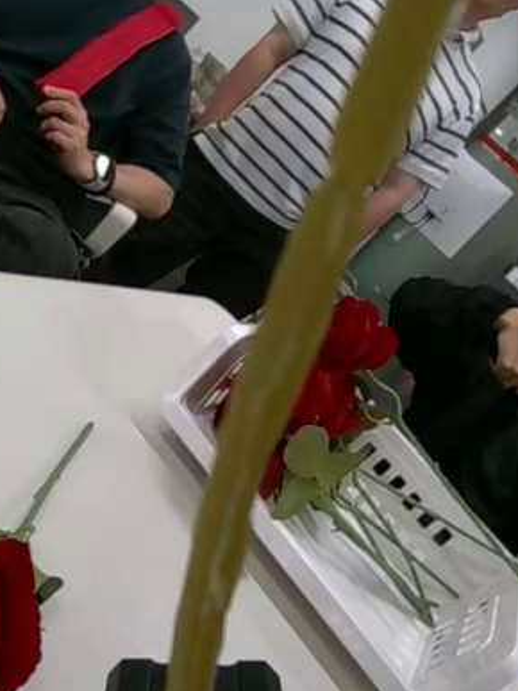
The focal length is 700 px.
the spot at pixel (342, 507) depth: 0.728 m.
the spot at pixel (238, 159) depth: 1.669 m.
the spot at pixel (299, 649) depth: 0.576 m.
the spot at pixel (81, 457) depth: 0.540 m.
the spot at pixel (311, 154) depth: 1.635 m.
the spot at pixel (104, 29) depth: 1.162 m.
